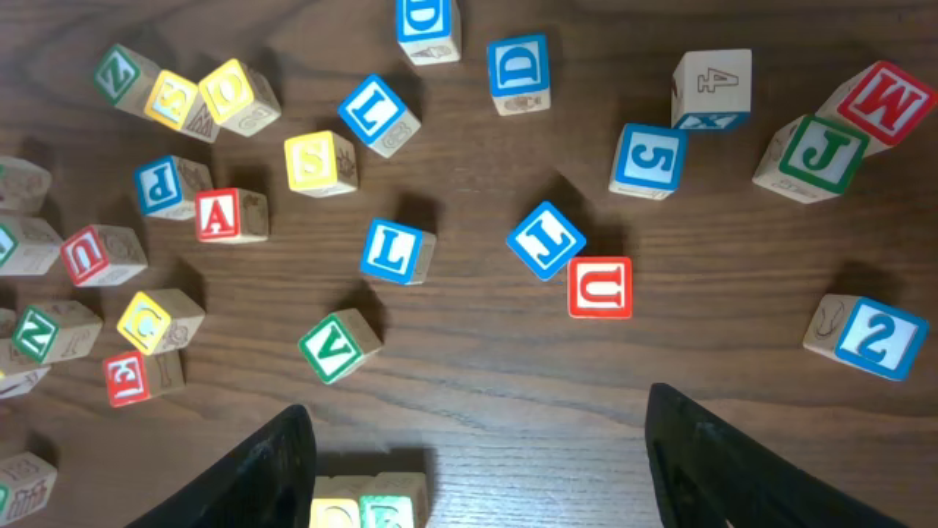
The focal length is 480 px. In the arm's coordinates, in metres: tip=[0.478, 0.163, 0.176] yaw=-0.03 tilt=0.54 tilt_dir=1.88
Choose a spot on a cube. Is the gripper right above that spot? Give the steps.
Cube: at (227, 213)
Spot straight below the gripper: (526, 347)
Gap right in the picture ~ -0.170 m
Gap up in the picture ~ 0.077 m
Picture right, in the arm's axes = (cos(yaw), sin(yaw)) = (cos(-0.03), sin(-0.03)) = (1.000, -0.030)
Picture up, in the arm's axes = (-sin(yaw), cos(yaw)) = (0.030, 1.000)
Move = gap right * picture right + gap up * picture up = -0.170 * (1.000, -0.030) + 0.077 * (0.030, 1.000) = (-0.168, 0.082) m
Goal = tip + move = (0.478, 0.163) + (-0.168, 0.082) = (0.310, 0.245) m
Length of the move = sqrt((-0.168)**2 + 0.082**2) = 0.187 m
Lined up (within 0.02 m)? 0.187 >= 0.02, so no
